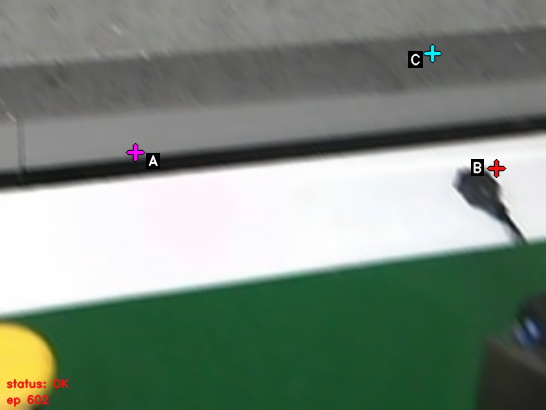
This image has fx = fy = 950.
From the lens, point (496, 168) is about 68.1 centimeters away.
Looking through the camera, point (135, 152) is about 61.3 centimeters away.
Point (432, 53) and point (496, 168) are 10.9 centimeters apart.
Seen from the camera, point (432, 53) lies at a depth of 61.6 centimeters.
